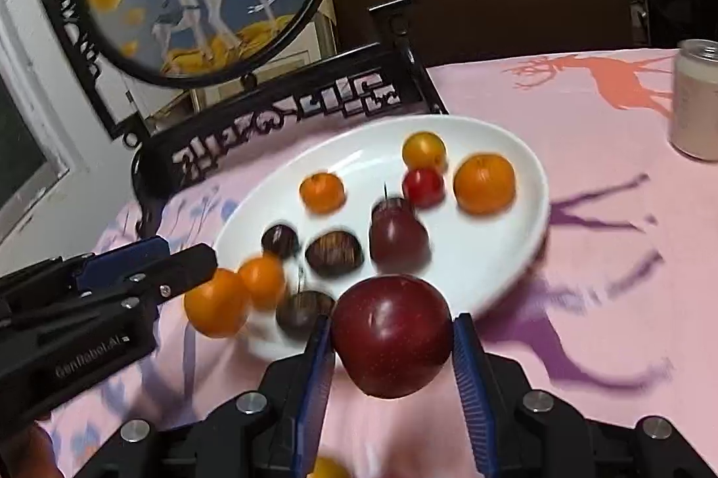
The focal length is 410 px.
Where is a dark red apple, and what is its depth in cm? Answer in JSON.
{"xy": [393, 329], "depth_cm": 11.0}
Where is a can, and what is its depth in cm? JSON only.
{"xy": [706, 92], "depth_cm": 22.8}
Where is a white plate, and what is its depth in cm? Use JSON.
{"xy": [476, 255], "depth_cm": 25.8}
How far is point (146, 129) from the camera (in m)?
0.42
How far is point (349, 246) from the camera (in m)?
0.27
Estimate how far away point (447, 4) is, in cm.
97.1
